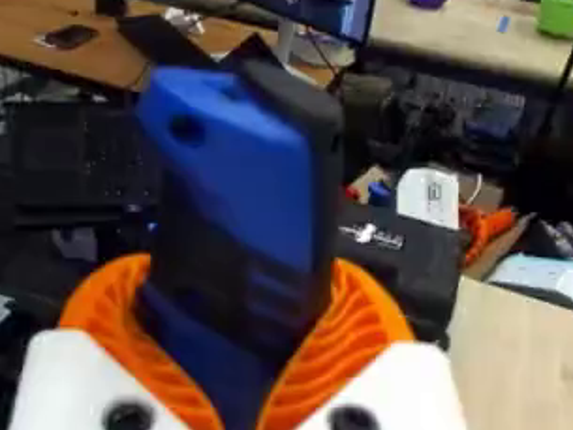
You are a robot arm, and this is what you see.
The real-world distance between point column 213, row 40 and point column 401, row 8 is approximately 3 ft.
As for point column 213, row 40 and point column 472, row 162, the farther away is point column 472, row 162.
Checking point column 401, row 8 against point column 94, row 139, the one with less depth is point column 94, row 139.
